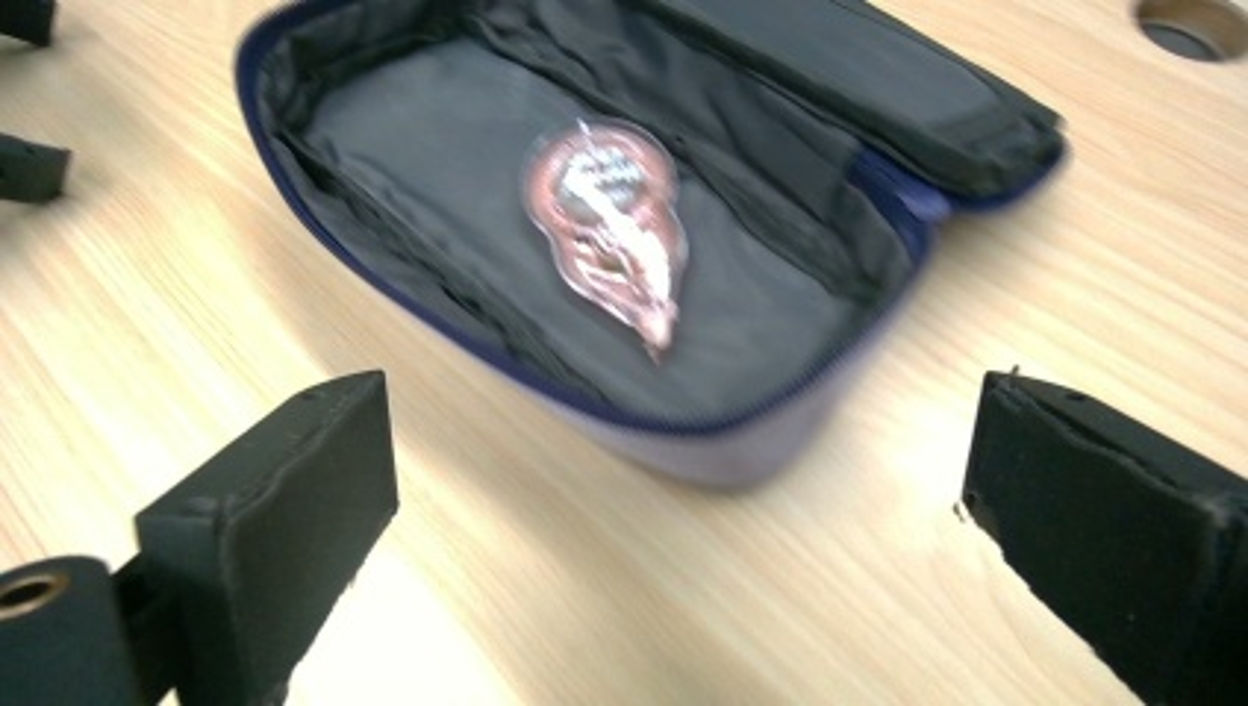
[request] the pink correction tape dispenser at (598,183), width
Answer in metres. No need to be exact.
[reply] 0.04 metres
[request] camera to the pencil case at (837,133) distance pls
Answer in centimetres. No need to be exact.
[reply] 19 centimetres
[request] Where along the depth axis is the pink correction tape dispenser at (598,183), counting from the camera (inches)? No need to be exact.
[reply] 9 inches
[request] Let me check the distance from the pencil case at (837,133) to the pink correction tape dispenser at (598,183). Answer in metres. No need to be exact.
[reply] 0.08 metres
